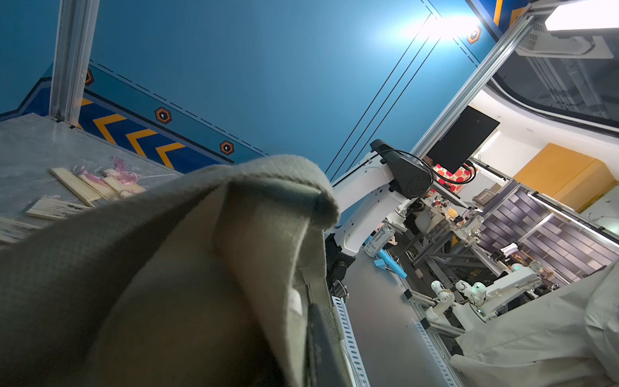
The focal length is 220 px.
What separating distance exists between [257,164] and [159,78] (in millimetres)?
729

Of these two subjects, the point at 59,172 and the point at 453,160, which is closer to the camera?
the point at 59,172

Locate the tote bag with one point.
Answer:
[164, 270]

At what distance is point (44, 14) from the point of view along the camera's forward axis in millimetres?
450

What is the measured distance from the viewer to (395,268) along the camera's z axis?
3.313ft

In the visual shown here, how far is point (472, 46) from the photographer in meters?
0.69

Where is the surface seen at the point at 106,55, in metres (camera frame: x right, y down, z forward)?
(-0.527, -0.335, 0.560)

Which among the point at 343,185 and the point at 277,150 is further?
the point at 277,150

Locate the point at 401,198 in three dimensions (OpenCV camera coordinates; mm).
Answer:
(201, 11, 494)

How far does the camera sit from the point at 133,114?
64.5 cm

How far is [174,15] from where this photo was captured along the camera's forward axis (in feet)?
1.77

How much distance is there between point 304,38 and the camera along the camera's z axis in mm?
608

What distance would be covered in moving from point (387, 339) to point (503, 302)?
548mm

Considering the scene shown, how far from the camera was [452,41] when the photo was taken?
0.67 m

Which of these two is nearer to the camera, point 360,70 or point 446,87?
point 360,70

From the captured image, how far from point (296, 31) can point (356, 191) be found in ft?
1.47

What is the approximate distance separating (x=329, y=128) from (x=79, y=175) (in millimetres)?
666

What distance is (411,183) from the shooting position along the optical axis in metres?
0.46
